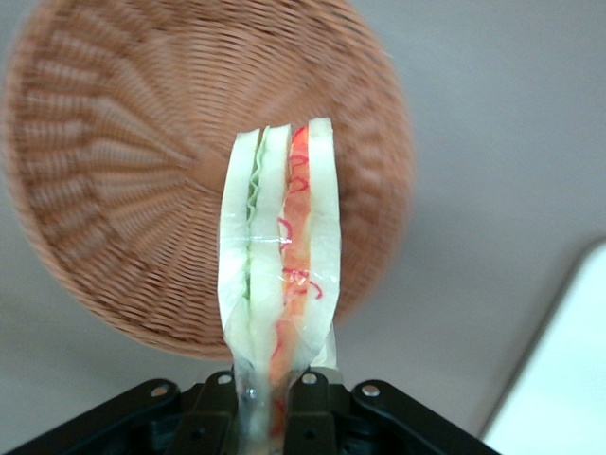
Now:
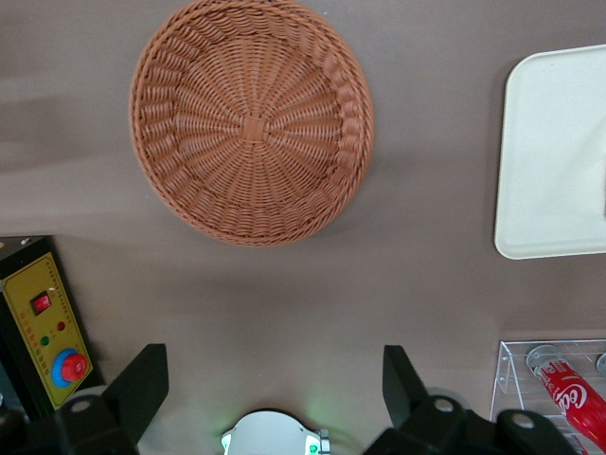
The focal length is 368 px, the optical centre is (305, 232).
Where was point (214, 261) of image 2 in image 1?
[83, 321]
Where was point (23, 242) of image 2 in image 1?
out of view
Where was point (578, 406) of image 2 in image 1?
out of view
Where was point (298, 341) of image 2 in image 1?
out of view
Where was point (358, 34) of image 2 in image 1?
[419, 105]
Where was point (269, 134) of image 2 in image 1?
hidden
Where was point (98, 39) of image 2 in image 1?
out of view
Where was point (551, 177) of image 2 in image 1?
[584, 397]
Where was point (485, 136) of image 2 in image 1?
[525, 311]
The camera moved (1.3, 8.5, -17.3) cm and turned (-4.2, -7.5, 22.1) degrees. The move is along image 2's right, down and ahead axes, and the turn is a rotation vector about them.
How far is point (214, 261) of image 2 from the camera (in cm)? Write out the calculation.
In image 1: (83, 321)
Lens distortion: small
Corrected for the turn = (83, 321) rotated by (4.2, 7.5, -22.1) degrees = (187, 351)
Disparity in y = 351 − 261 = 90 px
Pixels from centre = 351 − 232 = 119 px
Depth = (focal length × move down − pixels from centre × move ahead) ÷ disparity = (368 × 8.5 − 119 × (-17.3)) ÷ 90 = (3128 − (-2058.7)) ÷ 90 = 5186.7 ÷ 90 = 57.6 cm
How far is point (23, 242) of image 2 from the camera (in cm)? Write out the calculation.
In image 1: out of view, so can't triangulate
Estimated depth ≈ 54.2 cm
